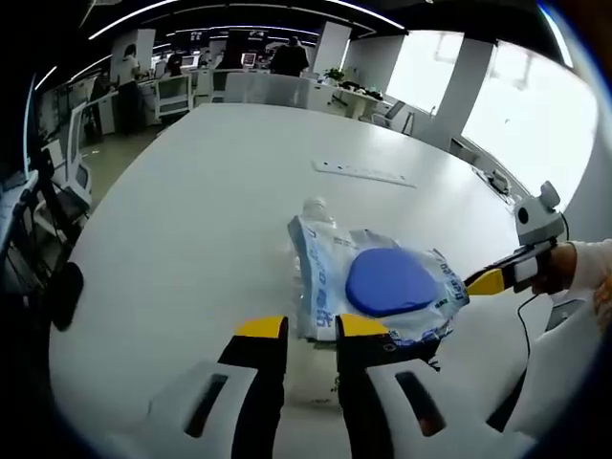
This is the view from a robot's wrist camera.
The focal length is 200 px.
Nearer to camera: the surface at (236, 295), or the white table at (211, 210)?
the surface at (236, 295)

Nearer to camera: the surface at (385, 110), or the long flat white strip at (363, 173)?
the long flat white strip at (363, 173)

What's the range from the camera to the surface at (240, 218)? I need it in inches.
roughly 10.9 inches

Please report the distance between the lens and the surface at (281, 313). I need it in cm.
roughly 19.7 centimetres

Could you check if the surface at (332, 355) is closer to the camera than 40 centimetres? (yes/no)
yes

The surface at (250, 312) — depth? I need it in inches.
roughly 7.4 inches

